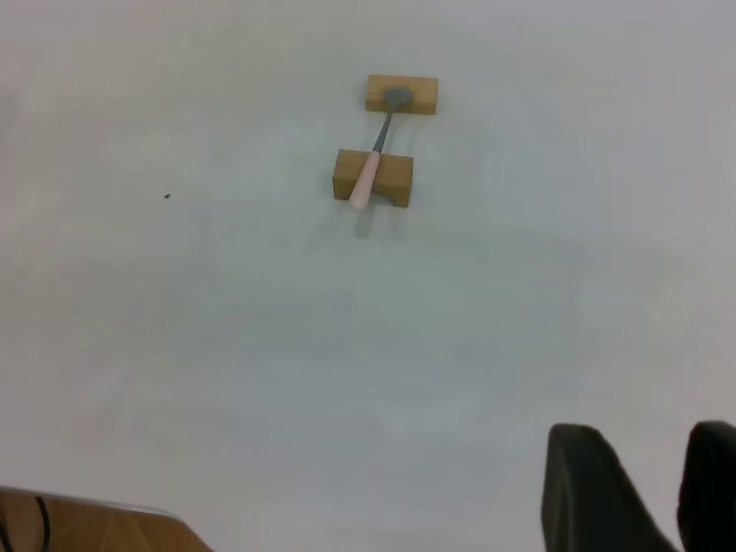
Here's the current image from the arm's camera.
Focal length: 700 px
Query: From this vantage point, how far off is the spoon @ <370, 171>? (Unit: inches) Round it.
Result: The spoon @ <370, 171> sits about 21 in away.
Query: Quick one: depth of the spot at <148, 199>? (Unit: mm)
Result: I'd say 564 mm.
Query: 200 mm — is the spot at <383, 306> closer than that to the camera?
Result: no
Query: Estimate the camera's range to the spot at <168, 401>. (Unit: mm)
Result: Maybe 481 mm.
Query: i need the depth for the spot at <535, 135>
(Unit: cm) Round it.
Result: Somewhere near 59 cm.
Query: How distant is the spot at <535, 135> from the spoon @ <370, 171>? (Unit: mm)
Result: approx 156 mm
